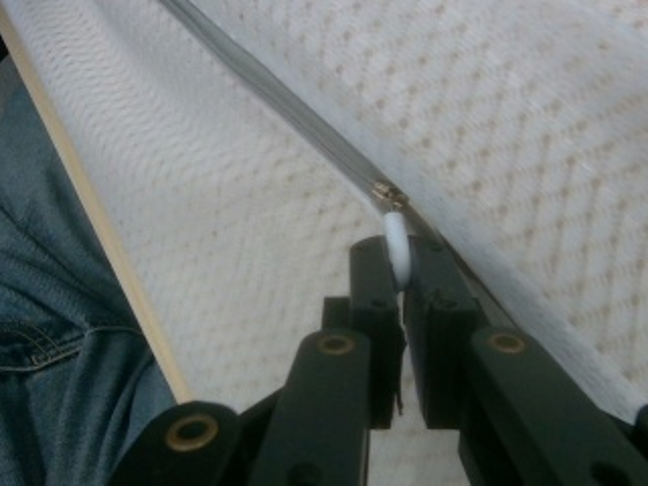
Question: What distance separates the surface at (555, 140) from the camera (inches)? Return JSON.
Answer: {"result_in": 4.7}

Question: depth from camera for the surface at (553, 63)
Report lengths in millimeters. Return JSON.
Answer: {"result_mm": 133}

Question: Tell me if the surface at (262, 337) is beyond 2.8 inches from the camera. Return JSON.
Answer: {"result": true}

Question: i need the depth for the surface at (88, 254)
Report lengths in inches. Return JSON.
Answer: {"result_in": 11.5}

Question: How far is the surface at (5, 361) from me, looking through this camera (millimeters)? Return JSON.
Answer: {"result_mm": 246}

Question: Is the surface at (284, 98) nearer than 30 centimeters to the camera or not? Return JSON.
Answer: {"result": true}

